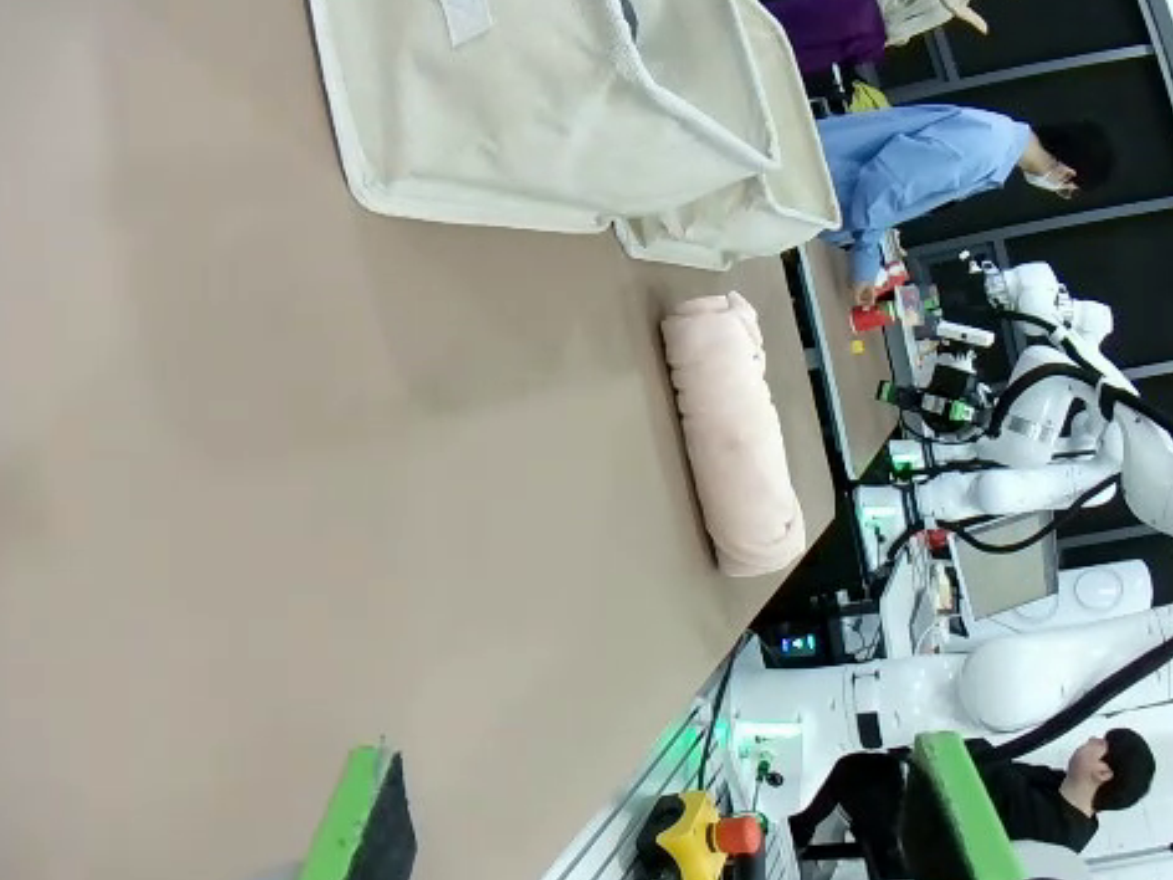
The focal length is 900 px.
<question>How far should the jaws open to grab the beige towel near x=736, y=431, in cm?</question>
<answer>7.6 centimetres</answer>
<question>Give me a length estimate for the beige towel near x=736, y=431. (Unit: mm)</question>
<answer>216 millimetres</answer>
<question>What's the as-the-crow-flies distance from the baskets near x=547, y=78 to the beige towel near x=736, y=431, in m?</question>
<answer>0.371 metres</answer>
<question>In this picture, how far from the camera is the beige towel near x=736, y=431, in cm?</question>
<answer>66.3 centimetres</answer>
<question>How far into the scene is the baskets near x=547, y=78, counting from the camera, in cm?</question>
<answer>32.6 centimetres</answer>
